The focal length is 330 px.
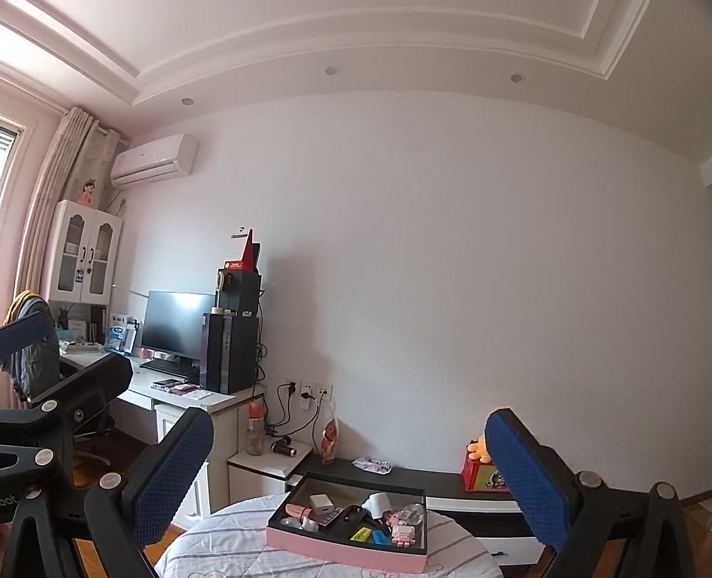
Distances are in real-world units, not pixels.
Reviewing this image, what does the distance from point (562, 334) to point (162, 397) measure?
1961 mm

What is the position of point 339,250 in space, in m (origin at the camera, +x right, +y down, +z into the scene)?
(-0.086, -0.205, 1.716)

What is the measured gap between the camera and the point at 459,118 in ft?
5.62

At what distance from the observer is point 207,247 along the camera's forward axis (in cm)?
188.4

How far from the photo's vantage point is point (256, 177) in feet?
6.20

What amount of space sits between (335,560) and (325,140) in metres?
1.98

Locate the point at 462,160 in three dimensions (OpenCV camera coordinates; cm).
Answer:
(59.8, -72.9, 167.0)

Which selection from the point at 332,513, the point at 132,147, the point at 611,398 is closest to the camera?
the point at 332,513

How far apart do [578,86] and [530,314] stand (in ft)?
4.67

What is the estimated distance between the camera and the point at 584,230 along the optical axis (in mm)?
1491

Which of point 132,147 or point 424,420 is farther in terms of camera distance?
point 132,147

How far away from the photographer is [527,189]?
1.58 m

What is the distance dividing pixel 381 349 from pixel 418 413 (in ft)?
1.23

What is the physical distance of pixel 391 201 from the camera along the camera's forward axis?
1.71m

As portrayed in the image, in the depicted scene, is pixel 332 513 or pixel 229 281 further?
pixel 229 281

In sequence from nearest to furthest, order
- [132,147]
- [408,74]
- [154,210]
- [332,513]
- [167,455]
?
[167,455], [332,513], [408,74], [154,210], [132,147]

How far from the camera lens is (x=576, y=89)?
133.8 centimetres

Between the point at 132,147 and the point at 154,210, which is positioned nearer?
the point at 154,210

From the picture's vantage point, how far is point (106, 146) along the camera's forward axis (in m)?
1.99

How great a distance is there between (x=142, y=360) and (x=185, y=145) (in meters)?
1.50

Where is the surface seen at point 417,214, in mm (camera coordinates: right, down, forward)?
(325, -396, 1669)

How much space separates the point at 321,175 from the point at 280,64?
2.564 feet

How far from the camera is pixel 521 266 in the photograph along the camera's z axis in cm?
153.3
